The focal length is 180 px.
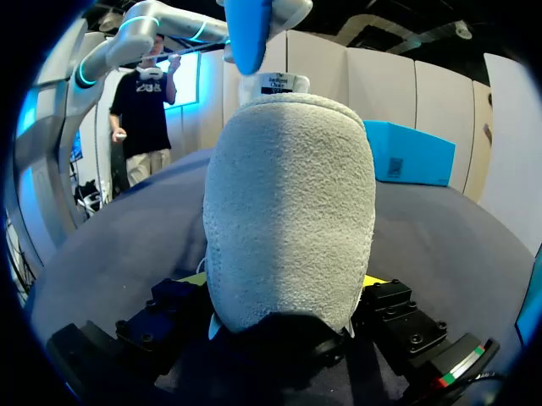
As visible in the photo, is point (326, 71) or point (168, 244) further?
point (326, 71)

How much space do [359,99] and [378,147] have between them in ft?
5.401

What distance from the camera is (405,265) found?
14.2 cm

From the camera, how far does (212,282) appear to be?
6.4 cm

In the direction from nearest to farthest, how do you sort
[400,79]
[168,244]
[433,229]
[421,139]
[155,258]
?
[155,258]
[168,244]
[433,229]
[421,139]
[400,79]

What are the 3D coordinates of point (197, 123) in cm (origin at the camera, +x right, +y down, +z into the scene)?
(-92.7, -93.4, 163.7)

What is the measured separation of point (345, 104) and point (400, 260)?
6.238 ft

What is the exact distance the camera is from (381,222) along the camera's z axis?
0.710ft

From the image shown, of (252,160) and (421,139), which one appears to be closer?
(252,160)

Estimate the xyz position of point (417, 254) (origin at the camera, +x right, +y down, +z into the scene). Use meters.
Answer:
(0.151, 0.052, 0.154)

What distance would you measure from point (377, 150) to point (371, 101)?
1.655m

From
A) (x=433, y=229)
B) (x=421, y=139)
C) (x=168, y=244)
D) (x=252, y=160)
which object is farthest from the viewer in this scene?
(x=421, y=139)

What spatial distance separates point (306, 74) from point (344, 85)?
451 millimetres

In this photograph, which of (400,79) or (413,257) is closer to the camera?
(413,257)

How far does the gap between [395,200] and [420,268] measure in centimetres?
18.0

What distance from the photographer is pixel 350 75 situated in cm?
143.0

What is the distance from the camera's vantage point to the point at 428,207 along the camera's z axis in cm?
25.6

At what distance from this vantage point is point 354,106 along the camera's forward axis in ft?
5.163

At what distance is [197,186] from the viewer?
1.100ft

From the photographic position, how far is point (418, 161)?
34.6 cm

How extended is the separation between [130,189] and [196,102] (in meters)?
1.691

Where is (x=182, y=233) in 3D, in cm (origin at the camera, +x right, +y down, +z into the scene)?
(-12.0, 3.1, 18.9)

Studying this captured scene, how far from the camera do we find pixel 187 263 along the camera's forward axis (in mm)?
147
